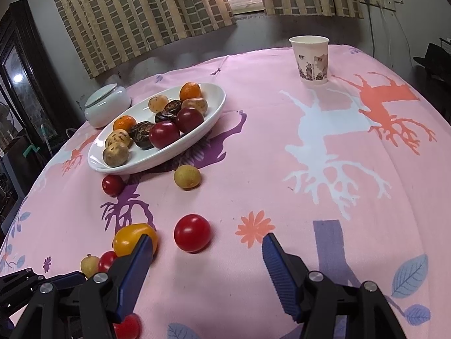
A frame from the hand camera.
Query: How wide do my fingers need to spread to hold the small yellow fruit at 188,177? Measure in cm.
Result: 2.9
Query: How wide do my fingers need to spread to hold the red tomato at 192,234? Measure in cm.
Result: 3.0
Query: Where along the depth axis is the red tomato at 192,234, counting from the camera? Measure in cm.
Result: 15.6
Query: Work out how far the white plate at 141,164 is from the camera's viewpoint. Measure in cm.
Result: 22.6
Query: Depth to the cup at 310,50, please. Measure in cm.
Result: 24.0
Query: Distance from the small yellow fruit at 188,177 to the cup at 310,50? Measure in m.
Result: 0.281
